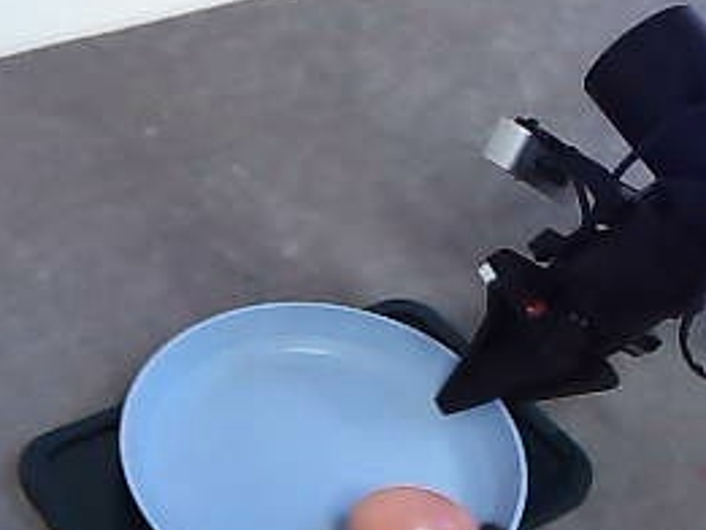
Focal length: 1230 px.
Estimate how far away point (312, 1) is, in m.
1.04
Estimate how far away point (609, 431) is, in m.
0.69
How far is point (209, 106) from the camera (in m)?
0.90
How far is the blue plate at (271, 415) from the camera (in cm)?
62.2
